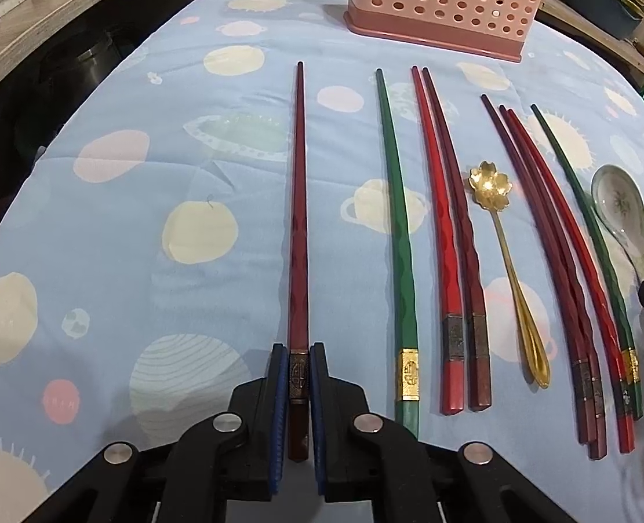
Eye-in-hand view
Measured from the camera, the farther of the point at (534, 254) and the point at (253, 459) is the point at (534, 254).
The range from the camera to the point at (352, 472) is 6.5 centimeters.
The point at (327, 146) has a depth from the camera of 18.3 centimeters.
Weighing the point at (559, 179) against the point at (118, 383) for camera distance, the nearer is the point at (118, 383).
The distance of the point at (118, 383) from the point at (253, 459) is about 7.8 centimeters.
